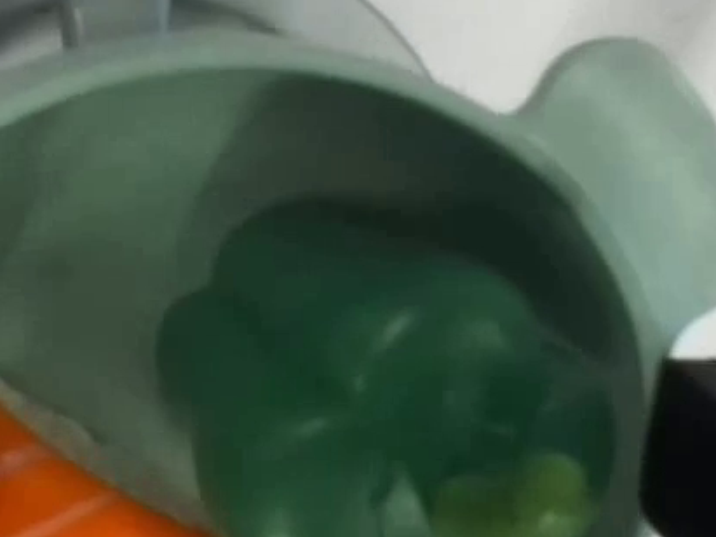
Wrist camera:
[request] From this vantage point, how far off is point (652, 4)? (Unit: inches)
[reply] 9.2 in
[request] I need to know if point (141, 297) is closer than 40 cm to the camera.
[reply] yes
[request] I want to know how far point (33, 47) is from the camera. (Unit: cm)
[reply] 19.2 cm
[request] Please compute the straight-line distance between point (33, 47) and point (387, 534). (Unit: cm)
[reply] 9.2 cm
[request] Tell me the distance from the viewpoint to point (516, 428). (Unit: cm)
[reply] 15.5 cm
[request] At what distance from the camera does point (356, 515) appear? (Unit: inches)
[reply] 6.0 in
